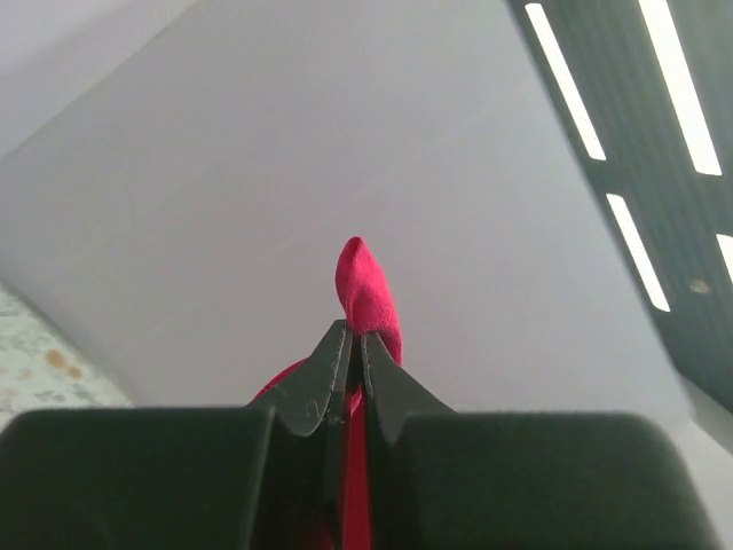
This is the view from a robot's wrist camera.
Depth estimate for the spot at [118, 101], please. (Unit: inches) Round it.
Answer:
28 in
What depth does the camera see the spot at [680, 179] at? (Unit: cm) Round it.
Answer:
150 cm
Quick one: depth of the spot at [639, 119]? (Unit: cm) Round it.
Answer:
154 cm
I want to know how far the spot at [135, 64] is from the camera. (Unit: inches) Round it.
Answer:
27 in
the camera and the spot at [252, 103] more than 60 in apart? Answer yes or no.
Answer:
no
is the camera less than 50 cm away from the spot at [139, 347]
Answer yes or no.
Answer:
no
